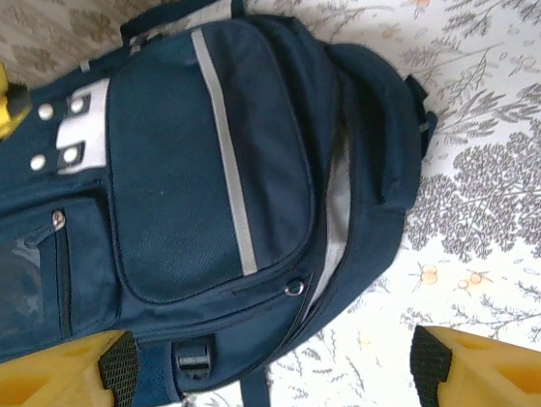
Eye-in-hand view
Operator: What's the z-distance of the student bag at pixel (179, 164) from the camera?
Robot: I'd say 30.4 centimetres.
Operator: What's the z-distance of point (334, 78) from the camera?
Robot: I'd say 27.3 centimetres.
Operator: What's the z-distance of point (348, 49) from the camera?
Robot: I'd say 28.7 centimetres.
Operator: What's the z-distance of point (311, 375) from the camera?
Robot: I'd say 29.9 centimetres.
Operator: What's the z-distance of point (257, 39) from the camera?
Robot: I'd say 30.1 centimetres.
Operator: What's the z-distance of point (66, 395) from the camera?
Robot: I'd say 6.4 centimetres.
